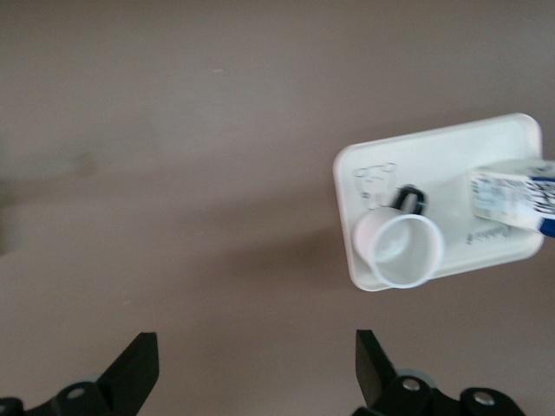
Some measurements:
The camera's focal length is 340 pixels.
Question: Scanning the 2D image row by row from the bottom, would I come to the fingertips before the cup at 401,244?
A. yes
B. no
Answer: A.

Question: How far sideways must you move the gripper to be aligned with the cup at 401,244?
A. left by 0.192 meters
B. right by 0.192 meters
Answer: B.

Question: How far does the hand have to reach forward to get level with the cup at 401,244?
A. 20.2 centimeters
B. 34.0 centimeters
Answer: B.

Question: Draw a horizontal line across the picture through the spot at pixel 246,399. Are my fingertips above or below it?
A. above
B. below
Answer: A.

